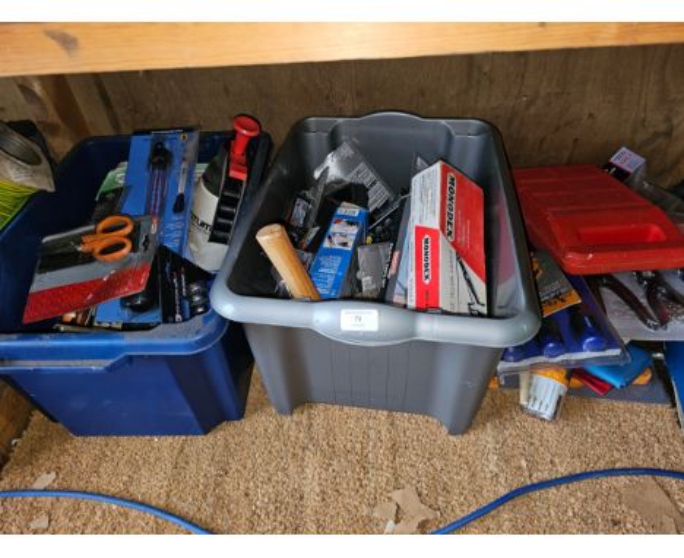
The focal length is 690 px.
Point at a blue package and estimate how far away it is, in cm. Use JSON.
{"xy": [158, 202], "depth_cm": 107.6}
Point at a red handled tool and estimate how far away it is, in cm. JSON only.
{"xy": [234, 178], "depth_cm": 106.0}
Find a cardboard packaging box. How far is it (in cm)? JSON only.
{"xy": [446, 243], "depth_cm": 97.1}
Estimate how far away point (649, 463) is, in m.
1.03
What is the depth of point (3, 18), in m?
0.69
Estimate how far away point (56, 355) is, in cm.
89.8
